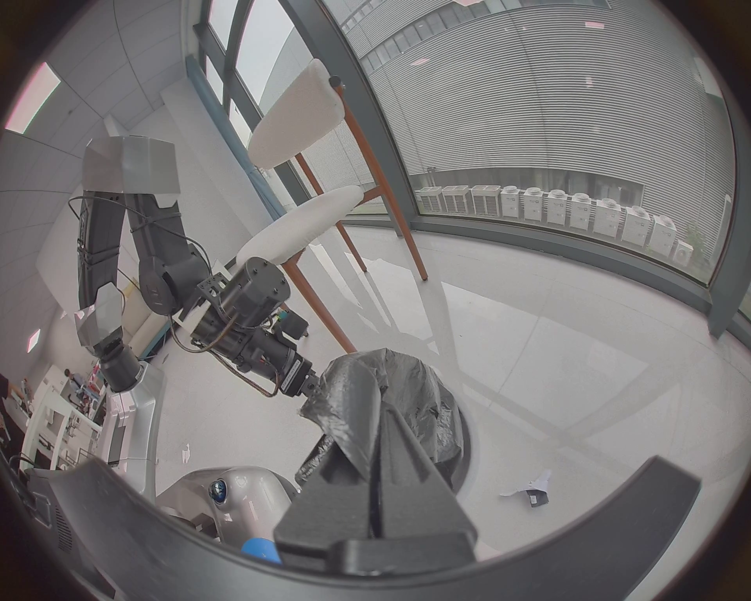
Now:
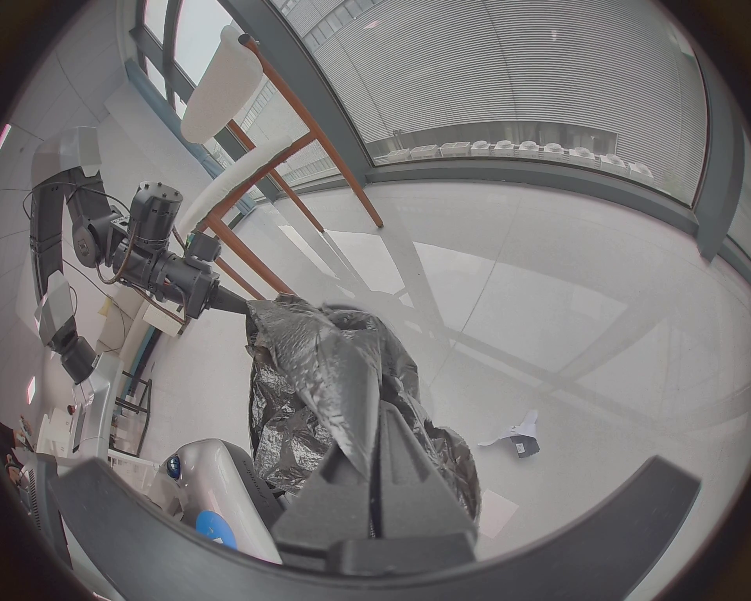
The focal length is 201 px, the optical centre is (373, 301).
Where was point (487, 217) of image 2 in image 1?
[525, 287]
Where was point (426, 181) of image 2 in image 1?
[468, 239]
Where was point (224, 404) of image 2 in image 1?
[245, 422]
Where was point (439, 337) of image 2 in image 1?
[474, 398]
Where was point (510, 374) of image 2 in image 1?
[532, 437]
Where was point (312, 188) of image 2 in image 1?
[357, 222]
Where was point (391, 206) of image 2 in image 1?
[432, 257]
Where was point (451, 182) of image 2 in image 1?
[493, 245]
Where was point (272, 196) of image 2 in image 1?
hidden
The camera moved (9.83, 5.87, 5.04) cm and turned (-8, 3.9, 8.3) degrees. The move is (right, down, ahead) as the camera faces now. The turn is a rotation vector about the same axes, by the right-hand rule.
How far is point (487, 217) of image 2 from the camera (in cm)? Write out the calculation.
In image 1: (525, 287)
Lens distortion: too large to triangulate
Estimated depth ≈ 53.1 cm
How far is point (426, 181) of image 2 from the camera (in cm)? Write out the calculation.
In image 1: (468, 239)
Lens distortion: too large to triangulate
Estimated depth ≈ 79.2 cm
